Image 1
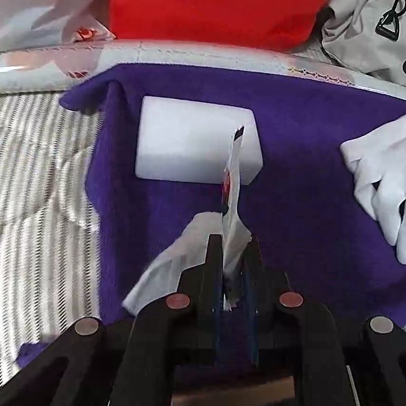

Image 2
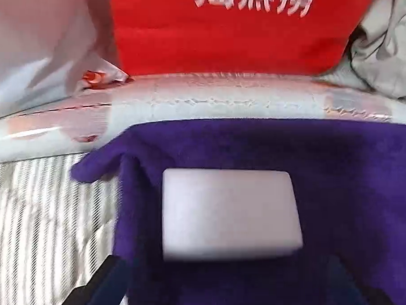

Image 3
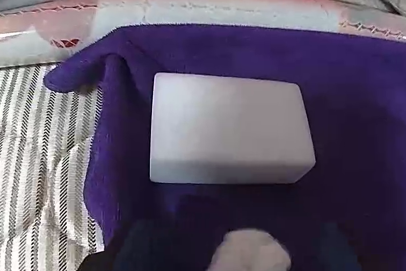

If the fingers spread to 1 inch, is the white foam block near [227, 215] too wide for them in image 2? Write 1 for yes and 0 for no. 1
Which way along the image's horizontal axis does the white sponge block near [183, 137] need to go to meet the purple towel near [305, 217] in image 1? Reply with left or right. right
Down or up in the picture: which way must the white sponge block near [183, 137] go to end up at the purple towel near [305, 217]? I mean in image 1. down
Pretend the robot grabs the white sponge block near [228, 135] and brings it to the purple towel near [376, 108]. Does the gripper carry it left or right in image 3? right
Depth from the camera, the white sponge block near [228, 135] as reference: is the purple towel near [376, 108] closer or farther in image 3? farther
